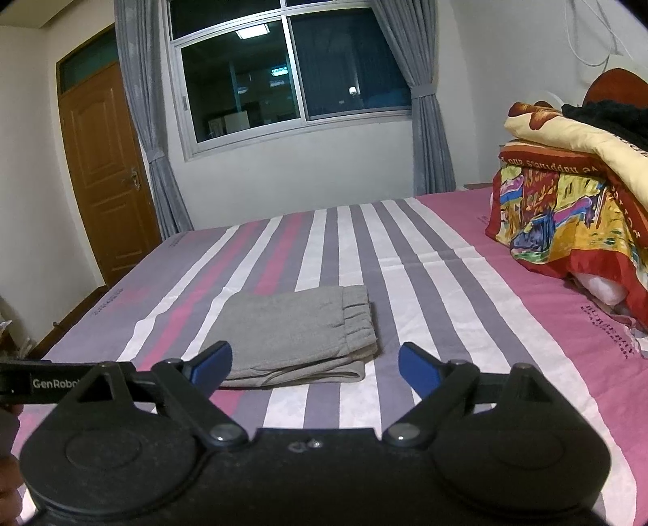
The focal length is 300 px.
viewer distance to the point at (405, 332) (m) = 0.5
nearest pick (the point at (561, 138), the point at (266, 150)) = point at (561, 138)
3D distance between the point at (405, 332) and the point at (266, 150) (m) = 1.7
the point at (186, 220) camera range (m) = 2.0
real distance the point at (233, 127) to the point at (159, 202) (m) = 0.7
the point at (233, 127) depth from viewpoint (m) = 1.9
